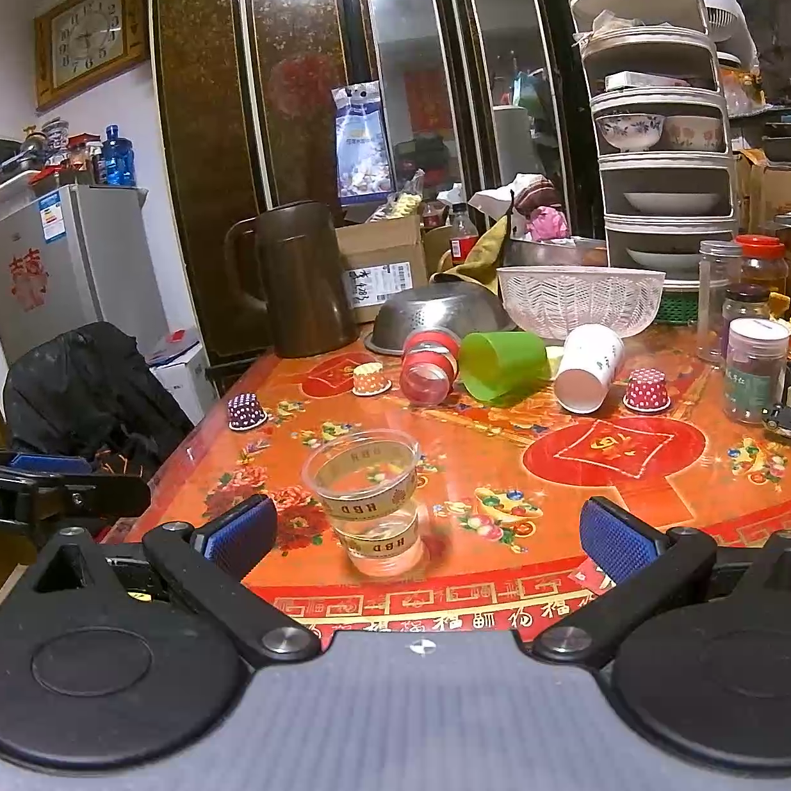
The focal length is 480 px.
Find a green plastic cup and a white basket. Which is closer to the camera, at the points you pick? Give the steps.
Green plastic cup: at (501, 364), depth ≈ 47.9 cm
White basket: at (547, 300), depth ≈ 57.5 cm
Depths: 47.9 < 57.5
Closer to the camera: green plastic cup
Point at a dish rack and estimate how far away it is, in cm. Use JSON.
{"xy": [672, 179], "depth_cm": 60.7}
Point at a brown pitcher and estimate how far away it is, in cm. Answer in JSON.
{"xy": [309, 312], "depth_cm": 77.3}
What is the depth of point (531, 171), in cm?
131.9
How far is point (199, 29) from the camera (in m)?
1.036
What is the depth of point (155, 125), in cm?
154.4
